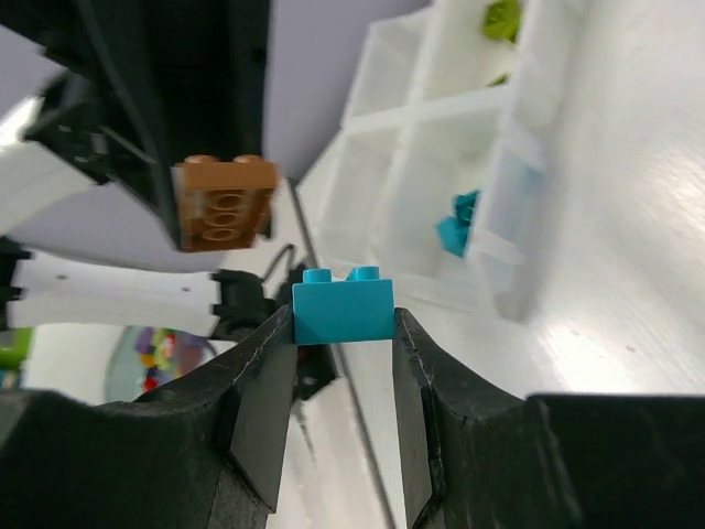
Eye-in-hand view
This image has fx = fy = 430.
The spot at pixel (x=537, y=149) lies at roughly 15.1 in from the camera.
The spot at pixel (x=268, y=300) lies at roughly 22.6 in from the camera.
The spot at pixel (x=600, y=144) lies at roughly 14.2 in from the camera.
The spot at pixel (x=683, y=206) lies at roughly 12.0 in from the camera.
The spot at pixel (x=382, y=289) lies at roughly 5.4 in from the camera.
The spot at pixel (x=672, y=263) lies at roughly 11.9 in from the camera.
